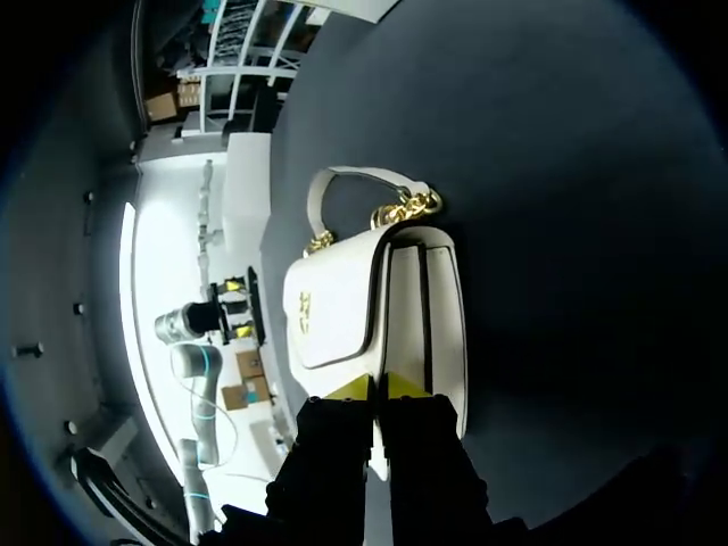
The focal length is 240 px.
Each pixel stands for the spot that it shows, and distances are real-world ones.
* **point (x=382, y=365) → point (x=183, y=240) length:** 3291 millimetres
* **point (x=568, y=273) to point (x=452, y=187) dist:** 76 millimetres
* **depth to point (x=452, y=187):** 121 millimetres
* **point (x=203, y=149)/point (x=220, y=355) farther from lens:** point (x=203, y=149)
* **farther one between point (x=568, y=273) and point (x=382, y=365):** point (x=382, y=365)
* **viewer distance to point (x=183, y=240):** 2275 millimetres
